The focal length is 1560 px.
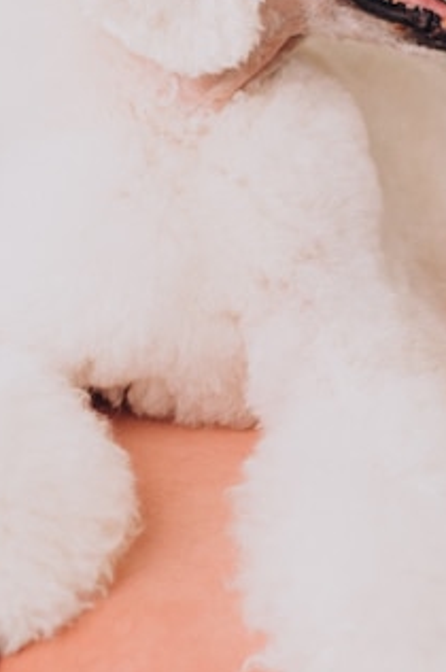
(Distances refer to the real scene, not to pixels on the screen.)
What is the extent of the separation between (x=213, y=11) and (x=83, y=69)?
0.35ft

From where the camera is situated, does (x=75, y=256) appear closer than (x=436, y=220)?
Yes

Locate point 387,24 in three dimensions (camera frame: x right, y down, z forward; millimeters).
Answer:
(114, -215, 1070)

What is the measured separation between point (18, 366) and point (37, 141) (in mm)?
157

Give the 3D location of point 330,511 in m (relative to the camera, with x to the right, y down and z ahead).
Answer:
(0.07, 0.11, 0.97)

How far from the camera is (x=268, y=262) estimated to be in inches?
42.3

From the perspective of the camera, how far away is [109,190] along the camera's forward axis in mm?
1051

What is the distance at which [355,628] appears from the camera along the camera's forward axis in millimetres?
895

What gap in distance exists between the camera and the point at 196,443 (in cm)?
114

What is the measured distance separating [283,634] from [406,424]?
173 millimetres

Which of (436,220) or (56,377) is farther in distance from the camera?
(436,220)

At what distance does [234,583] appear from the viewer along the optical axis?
97 centimetres

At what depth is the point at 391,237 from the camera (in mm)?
1209

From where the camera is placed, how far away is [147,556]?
1013 millimetres

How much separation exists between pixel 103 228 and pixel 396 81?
15.5 inches

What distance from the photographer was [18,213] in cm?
106

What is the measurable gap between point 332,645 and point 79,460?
0.21 metres

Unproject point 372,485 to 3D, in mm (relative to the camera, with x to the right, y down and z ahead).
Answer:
(94, 94, 984)

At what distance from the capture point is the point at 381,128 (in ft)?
4.24

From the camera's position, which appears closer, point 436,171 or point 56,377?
point 56,377

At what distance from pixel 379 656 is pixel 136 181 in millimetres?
364
